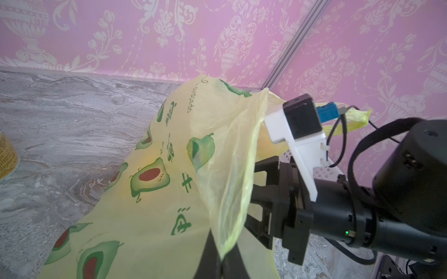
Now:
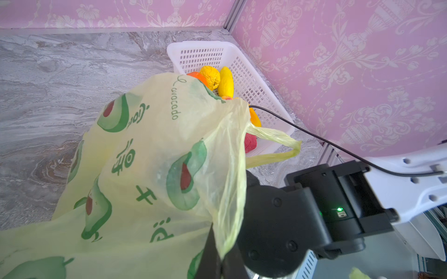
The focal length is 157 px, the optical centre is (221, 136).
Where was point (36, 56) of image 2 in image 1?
[112, 92]
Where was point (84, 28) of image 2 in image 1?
[151, 79]
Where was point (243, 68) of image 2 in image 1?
hidden
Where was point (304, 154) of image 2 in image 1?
hidden
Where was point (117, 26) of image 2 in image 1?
[175, 80]
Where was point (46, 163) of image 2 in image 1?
[86, 180]
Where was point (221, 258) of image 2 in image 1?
on the gripper
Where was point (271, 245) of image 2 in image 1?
moved
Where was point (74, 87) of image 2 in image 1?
[132, 118]
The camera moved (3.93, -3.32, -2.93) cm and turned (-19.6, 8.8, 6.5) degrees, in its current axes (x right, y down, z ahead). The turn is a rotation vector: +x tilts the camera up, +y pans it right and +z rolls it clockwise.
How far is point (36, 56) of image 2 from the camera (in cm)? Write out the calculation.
Match in image 1: (112, 92)
Lens distortion: small
Without the rotation = (112, 92) rotated by (19.6, -8.8, -6.5) degrees = (37, 32)
Parallax in y = 32 − 56 = -24 px
Pixels from centre = 32 − 136 = -104 px
Depth = (focal length × move down − pixels from centre × move ahead) / parallax = (157 × (-3.32) − (-104) × (-2.93)) / (-24) = (-521.24 − 304.72) / (-24) = -825.96 / (-24) = 34.4 cm
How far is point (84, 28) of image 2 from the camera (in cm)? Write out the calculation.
Match in image 1: (151, 79)
Lens distortion: small, but non-square pixels can throw off triangulation
Depth by eye ≈ 44.4 cm
